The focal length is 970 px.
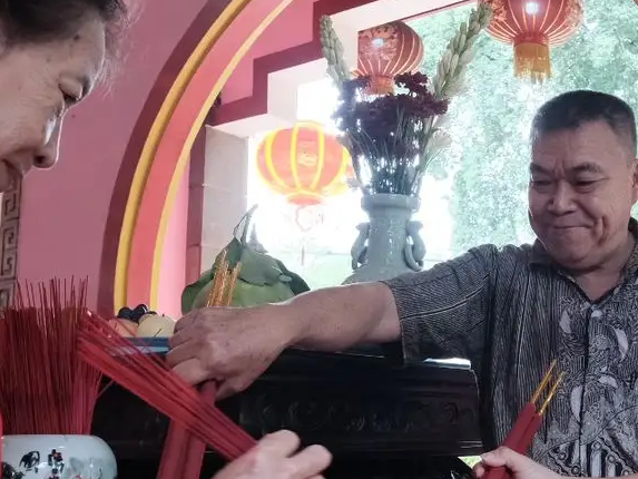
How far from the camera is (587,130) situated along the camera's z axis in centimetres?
164

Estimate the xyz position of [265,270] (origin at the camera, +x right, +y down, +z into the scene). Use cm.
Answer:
(-9, 6, 182)

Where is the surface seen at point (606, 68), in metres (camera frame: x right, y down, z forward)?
(2.56, -1.54, 8.42)

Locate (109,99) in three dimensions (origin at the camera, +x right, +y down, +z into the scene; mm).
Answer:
(-889, -613, 4619)

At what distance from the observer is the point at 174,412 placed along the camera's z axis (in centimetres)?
114

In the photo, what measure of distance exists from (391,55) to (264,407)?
3.69 metres

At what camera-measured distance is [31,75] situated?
36.5 inches

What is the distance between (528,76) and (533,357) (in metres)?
3.37

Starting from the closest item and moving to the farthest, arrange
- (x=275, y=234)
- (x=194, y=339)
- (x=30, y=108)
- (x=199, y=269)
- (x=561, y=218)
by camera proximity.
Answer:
(x=30, y=108)
(x=194, y=339)
(x=561, y=218)
(x=199, y=269)
(x=275, y=234)

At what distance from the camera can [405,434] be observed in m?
1.76

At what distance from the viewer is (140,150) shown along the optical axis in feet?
14.2

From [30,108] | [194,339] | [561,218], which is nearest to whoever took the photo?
[30,108]

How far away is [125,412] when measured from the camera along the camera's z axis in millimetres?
1657

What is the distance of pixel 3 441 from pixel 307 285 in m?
0.73

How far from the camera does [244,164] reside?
20.3 feet

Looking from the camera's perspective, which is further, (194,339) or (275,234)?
(275,234)

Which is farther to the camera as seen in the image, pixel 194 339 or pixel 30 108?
pixel 194 339

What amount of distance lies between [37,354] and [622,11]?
815 centimetres

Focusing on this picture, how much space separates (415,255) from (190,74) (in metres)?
2.36

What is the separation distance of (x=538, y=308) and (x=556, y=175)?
0.23 metres

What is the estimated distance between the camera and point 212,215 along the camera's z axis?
19.7 ft

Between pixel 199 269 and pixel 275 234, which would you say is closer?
pixel 199 269

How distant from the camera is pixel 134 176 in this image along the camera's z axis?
435 cm
